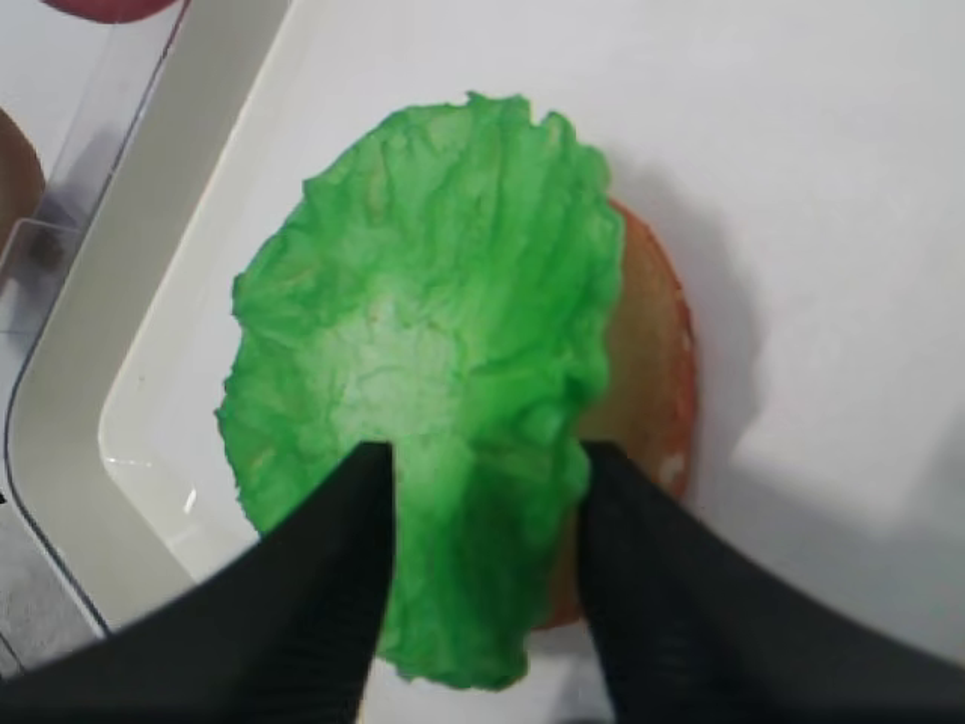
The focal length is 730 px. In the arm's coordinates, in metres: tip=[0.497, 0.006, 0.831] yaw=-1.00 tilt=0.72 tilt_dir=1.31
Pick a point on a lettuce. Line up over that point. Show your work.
Lettuce: pixel (436, 362)
Going straight down, the gripper lands at: (484, 489)
Error right in the picture ~ -0.003 m
Error up in the picture ~ 0.020 m
Picture right, in the arm's axes = (cos(yaw), sin(yaw)) = (cos(-1.00), sin(-1.00)) = (0.540, -0.841)
Picture up, in the arm's axes = (-sin(yaw), cos(yaw)) = (0.841, 0.540)
Move = error right * picture right + error up * picture up = -0.003 * (0.540, -0.841) + 0.020 * (0.841, 0.540) = (0.015, 0.013) m
Target = tip + move = (0.497, 0.006) + (0.015, 0.013) = (0.512, 0.019) m
Length of the move = sqrt(0.015**2 + 0.013**2) = 0.01985 m
Lined up before the move (within 0.02 m)? 0.01985 < 0.02, so yes
